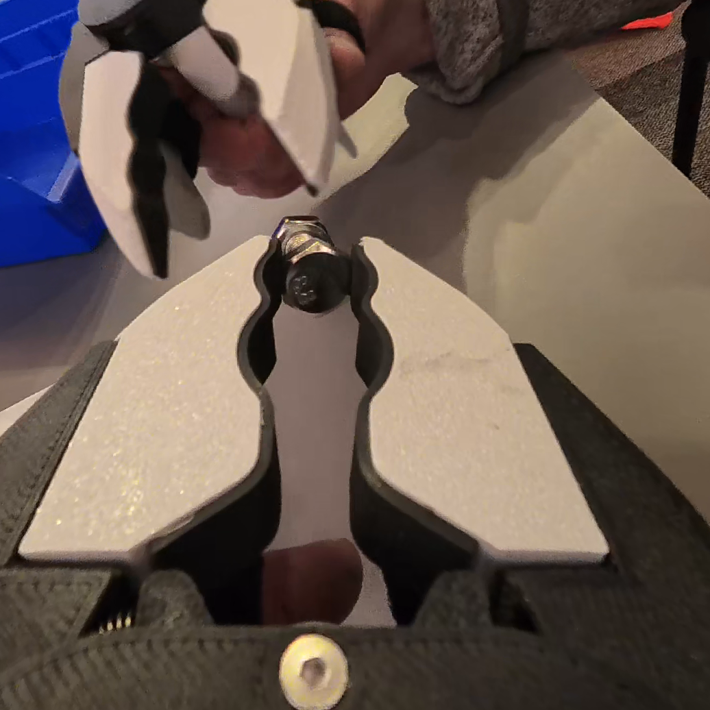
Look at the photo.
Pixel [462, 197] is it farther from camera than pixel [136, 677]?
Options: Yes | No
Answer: Yes
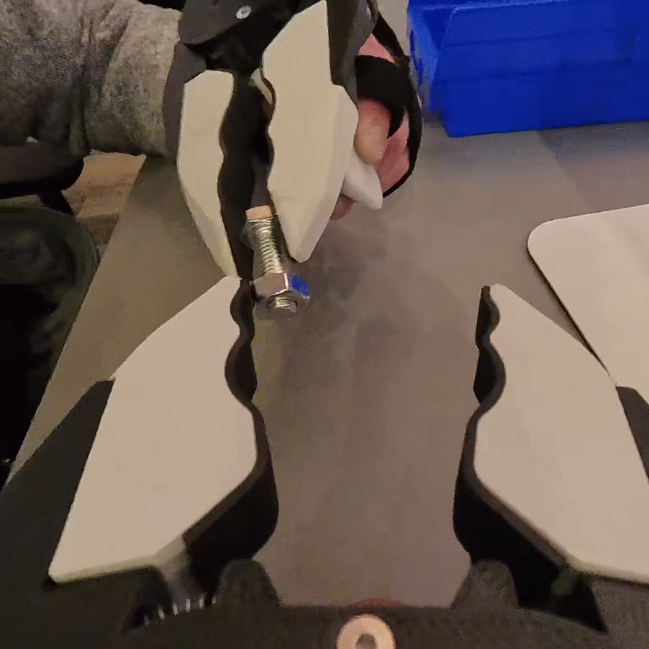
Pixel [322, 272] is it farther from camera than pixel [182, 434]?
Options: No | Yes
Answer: Yes
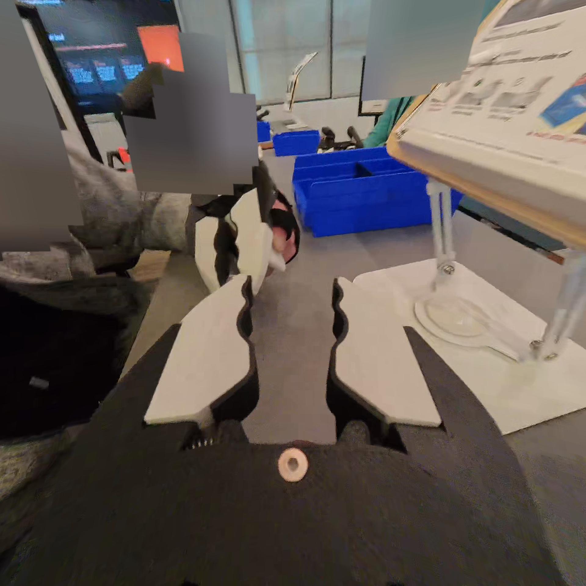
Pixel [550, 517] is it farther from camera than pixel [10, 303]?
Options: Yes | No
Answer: No
